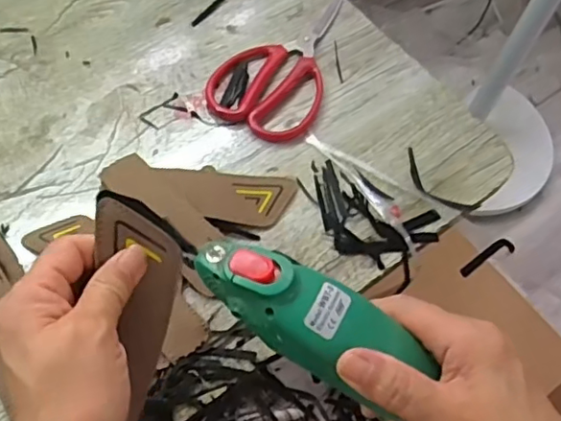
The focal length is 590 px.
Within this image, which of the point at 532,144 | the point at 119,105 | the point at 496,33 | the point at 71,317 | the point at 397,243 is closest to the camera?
the point at 71,317

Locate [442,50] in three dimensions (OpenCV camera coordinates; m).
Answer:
(0.346, -0.342, 1.290)

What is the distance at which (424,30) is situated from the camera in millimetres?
1283

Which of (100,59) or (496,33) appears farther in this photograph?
(496,33)

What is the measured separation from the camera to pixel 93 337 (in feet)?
0.817

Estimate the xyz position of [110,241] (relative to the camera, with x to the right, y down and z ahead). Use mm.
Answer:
(-84, 15, 289)

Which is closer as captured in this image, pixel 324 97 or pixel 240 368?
pixel 240 368

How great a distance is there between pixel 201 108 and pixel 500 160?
26.3 centimetres

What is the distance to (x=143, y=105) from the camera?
1.708ft

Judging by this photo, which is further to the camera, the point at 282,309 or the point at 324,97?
the point at 324,97

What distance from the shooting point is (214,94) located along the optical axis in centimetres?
52.9

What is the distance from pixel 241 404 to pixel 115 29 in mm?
368

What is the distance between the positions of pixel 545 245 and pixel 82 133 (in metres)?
0.913

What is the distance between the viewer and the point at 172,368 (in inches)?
15.45

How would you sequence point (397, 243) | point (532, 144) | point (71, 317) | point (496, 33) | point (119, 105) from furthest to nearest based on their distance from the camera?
1. point (496, 33)
2. point (532, 144)
3. point (119, 105)
4. point (397, 243)
5. point (71, 317)

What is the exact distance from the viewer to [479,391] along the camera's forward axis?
0.268m

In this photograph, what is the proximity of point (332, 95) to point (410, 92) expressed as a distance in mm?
74

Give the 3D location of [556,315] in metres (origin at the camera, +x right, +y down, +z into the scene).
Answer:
(0.494, 0.187, 1.081)

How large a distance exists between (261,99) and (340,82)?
8.0cm

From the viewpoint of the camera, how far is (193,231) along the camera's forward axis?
43.7cm

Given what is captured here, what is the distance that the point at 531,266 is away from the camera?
1101 millimetres

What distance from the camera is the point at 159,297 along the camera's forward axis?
30.5 centimetres

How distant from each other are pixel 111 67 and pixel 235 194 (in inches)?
7.26
